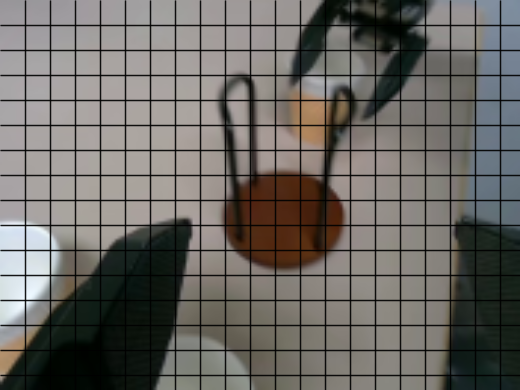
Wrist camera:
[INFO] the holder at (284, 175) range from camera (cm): 36.9
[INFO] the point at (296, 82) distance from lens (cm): 33.5
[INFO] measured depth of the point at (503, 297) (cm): 8.0
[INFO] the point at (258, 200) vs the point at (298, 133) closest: point at (258, 200)
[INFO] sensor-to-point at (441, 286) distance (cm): 29.8
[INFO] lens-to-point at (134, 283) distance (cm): 7.0
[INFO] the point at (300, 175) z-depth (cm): 36.9
